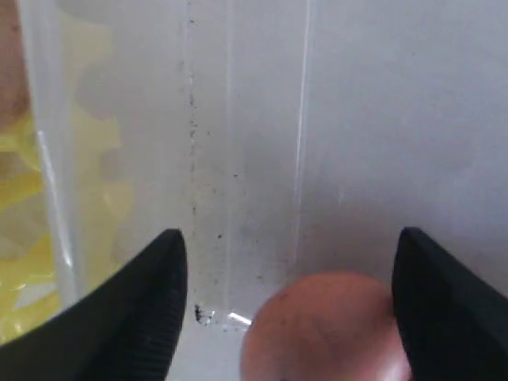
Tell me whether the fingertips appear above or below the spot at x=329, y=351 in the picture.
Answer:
above
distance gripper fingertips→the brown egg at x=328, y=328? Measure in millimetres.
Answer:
16 millimetres
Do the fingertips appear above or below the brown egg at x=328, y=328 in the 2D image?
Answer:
above
